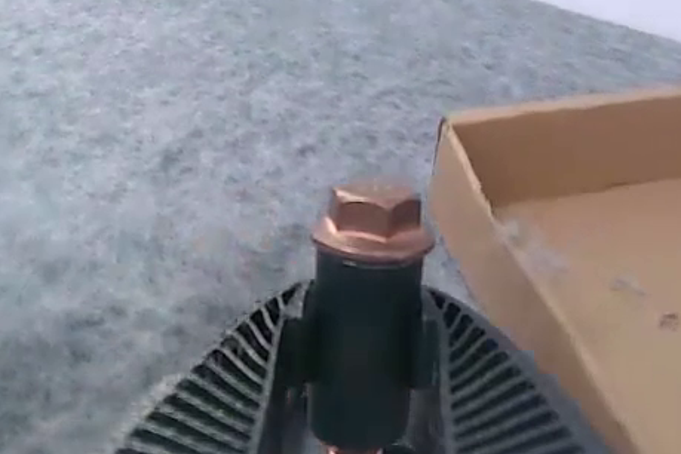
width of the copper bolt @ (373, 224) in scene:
1.7 centimetres
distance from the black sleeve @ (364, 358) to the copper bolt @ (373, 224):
2.2 centimetres
